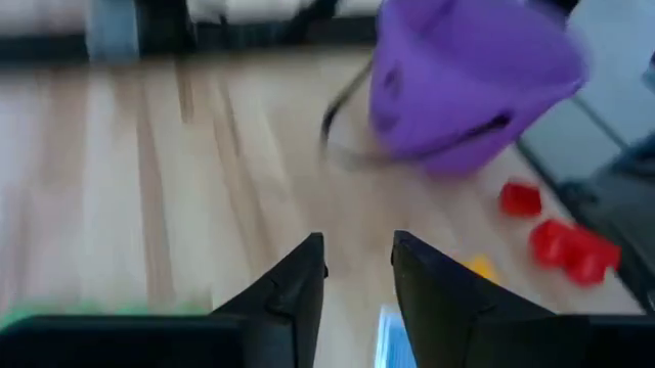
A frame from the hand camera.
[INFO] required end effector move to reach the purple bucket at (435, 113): Right: 7.8 centimetres, up: 1.8 centimetres and forward: 19.0 centimetres
